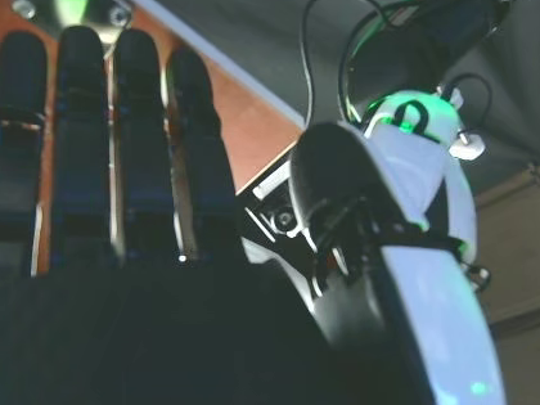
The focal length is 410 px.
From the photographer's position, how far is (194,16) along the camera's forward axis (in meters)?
0.594

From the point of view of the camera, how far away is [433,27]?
315 millimetres

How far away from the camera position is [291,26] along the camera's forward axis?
0.612m

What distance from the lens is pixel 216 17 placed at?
59.5 cm

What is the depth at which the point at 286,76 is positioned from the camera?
66.9 cm

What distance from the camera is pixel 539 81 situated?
0.740 meters

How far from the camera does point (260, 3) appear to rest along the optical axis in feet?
1.921

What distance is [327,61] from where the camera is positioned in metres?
0.646

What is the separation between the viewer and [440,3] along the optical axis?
0.322m
